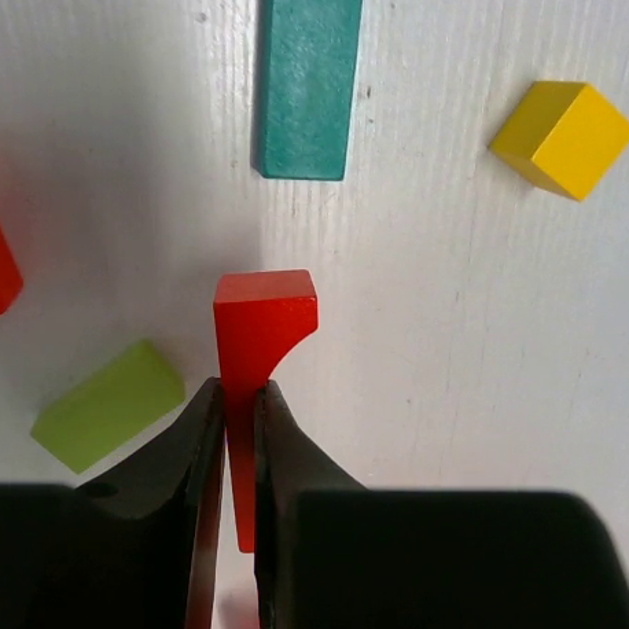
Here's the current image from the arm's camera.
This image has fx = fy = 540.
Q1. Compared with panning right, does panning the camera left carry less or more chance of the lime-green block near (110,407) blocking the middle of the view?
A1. More.

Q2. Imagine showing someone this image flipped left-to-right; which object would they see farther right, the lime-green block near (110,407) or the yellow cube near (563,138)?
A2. The lime-green block.

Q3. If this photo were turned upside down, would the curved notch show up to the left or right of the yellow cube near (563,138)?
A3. Right.

